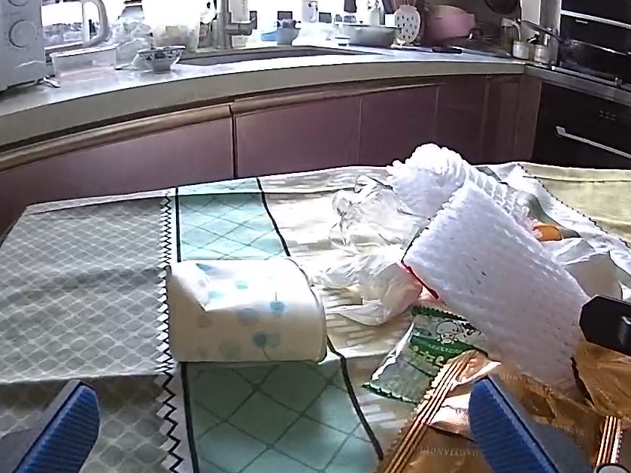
The breadth of the paper cup at pixel (244,313) is about eight centimetres.
Of the green packet at pixel (416,359) and the desk at pixel (65,292), nearest the camera position is the green packet.
